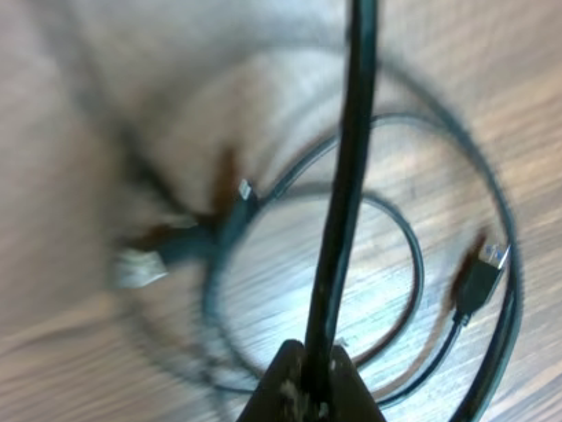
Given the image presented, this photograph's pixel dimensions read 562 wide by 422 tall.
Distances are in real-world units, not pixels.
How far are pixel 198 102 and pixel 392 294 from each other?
136 millimetres

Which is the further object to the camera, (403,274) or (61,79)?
(403,274)

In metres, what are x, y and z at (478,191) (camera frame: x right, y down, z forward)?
(0.102, -0.010, 0.220)

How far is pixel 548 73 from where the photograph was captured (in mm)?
207

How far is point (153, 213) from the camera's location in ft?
0.682

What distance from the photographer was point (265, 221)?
0.214 metres

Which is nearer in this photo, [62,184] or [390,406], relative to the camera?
[62,184]

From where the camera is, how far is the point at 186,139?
0.200 meters

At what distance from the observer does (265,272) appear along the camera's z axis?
0.726ft

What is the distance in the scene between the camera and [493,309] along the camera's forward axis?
242 millimetres

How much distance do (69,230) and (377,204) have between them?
0.142 meters

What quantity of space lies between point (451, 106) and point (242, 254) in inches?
4.84

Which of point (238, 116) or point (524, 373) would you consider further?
point (524, 373)

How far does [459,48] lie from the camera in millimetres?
200

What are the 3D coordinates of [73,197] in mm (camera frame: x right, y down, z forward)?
(-90, -6, 203)

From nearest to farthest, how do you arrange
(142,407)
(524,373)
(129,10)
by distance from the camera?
1. (129,10)
2. (142,407)
3. (524,373)

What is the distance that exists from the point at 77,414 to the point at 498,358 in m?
0.230

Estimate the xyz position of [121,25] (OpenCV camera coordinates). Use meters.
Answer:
(-0.064, -0.075, 0.186)

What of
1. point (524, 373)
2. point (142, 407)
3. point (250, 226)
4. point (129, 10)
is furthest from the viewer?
point (524, 373)

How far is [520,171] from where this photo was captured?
21.9cm

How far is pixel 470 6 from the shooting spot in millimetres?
195

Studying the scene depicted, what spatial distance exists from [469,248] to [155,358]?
0.170 m

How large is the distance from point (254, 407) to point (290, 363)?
1.6 cm
